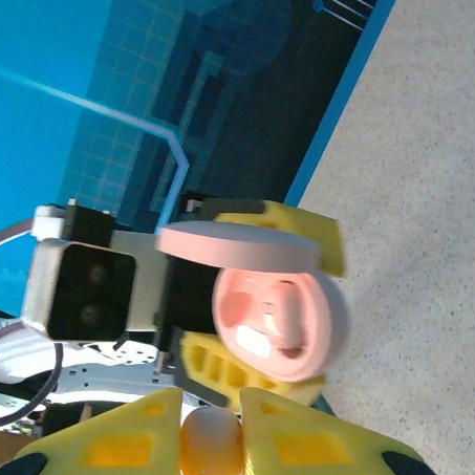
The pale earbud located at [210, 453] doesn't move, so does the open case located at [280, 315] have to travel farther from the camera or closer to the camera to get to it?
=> Closer.
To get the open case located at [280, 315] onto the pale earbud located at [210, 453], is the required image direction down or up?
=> Down.
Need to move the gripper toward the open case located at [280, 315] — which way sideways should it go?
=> Right.
